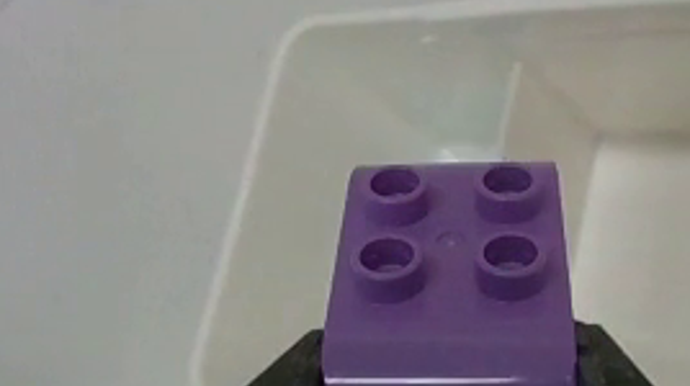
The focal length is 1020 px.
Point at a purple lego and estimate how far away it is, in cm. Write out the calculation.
Position in the image: (451, 325)
Edge pixels: (322, 346), (572, 340)
Span in pixels = sqrt((572 - 322)^2 + (346 - 340)^2) = 250 px
Real span ≈ 3.1 cm
Distance = focal length * real span / span in pixels = 1020 * 3.1 / 250 = 12.6 cm
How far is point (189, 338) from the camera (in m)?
0.487
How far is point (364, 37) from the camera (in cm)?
35.8
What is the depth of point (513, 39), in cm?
33.0
